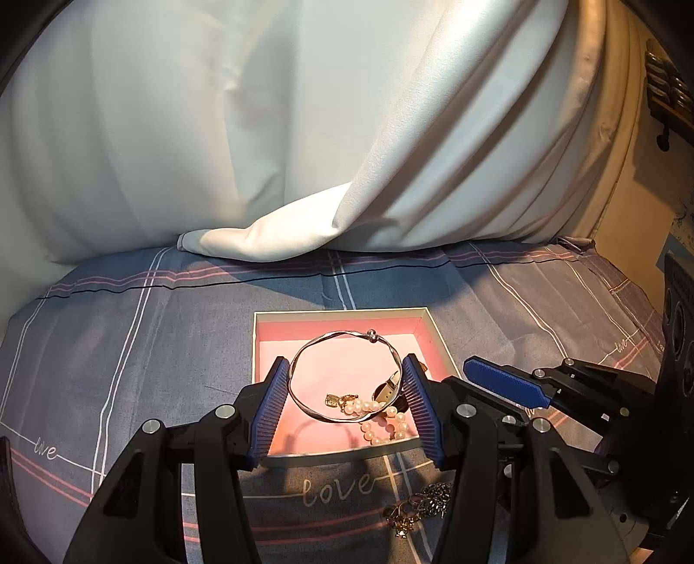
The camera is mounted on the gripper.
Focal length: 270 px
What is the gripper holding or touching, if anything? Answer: A silver-coloured bangle.
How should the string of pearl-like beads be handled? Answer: Lift it gently, without pulling hard on the string.
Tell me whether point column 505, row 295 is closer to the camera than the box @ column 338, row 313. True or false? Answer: False
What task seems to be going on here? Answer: Jewelry is being moved into or out of an open box on a cloth-covered surface.
